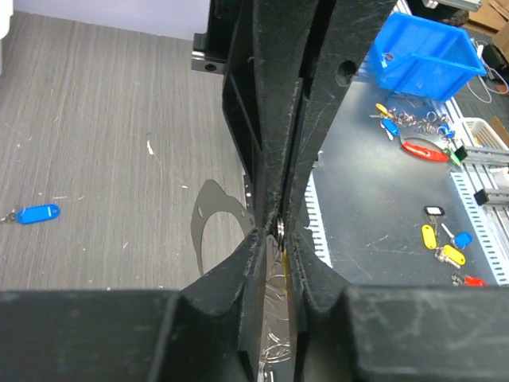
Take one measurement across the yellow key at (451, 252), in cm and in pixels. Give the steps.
Actual size ≈ 4.8 cm
Edge pixels: (443, 247), (465, 262)
Size in the image = sqrt((465 - 443)^2 + (262 - 247)^2) = 27 px
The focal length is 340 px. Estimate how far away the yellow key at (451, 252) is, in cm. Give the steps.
Depth = focal length * actual size / size in the image = 340 * 4.8 / 27 = 60.4 cm
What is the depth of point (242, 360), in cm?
7.6
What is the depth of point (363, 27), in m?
0.120
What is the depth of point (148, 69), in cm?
64.1
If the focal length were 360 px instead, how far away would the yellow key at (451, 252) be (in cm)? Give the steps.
Depth = focal length * actual size / size in the image = 360 * 4.8 / 27 = 64.0 cm
